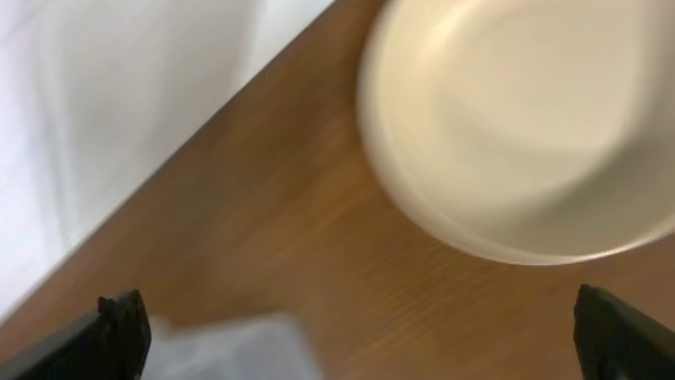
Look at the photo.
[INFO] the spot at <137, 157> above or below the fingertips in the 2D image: Above.
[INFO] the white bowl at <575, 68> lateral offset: Right 139 mm.
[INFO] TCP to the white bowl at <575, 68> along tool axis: 212 mm.
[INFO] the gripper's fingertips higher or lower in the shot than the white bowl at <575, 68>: Lower.
